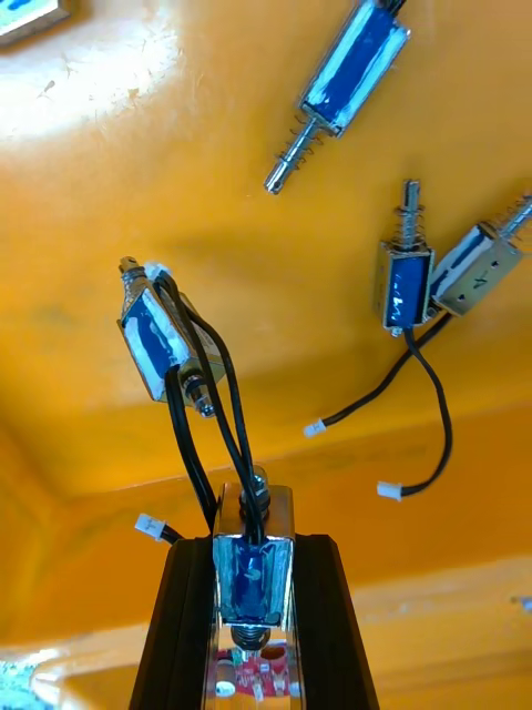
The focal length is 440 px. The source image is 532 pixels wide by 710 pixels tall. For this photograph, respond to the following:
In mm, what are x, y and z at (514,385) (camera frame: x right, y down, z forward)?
(115, 18, 191)

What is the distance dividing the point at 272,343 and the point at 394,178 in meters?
0.074

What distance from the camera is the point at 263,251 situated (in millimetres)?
154

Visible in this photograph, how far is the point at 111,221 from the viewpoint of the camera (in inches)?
5.76

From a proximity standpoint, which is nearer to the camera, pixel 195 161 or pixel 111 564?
pixel 195 161

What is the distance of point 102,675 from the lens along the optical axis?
7.59 inches

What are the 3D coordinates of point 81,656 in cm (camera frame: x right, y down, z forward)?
(-7.1, 12.7, 17.5)

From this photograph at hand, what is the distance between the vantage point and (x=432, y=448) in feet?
0.637

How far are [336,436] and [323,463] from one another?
1.4 cm

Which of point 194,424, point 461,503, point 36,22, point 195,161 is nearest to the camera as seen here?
point 36,22

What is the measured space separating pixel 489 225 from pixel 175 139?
0.353 feet

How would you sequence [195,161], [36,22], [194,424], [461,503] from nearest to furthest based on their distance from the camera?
[36,22] < [195,161] < [461,503] < [194,424]

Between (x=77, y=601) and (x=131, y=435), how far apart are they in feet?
0.233

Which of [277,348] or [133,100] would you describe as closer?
[133,100]

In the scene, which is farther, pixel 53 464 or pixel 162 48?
pixel 53 464

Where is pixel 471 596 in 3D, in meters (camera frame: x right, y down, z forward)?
(0.080, 0.094, 0.160)

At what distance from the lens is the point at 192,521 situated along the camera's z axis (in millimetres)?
196

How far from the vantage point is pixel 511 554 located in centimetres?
15.1

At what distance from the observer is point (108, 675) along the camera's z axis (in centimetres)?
19.4

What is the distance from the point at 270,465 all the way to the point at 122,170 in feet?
0.467

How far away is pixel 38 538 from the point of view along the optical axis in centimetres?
20.0

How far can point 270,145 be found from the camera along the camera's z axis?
136mm

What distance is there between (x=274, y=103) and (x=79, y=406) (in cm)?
14.2
